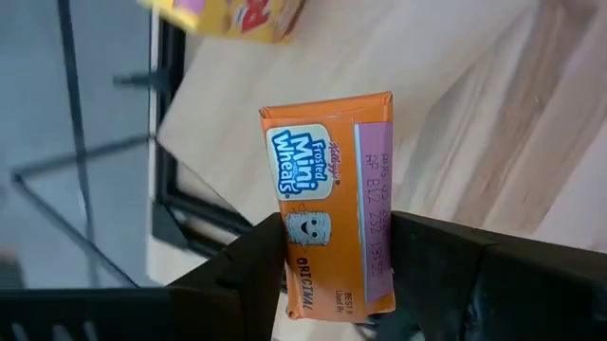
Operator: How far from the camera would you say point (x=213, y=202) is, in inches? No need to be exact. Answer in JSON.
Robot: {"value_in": 15}
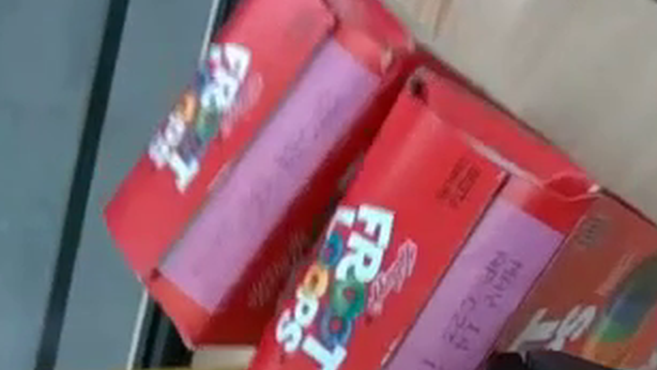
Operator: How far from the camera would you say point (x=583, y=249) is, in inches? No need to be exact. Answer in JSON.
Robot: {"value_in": 4}
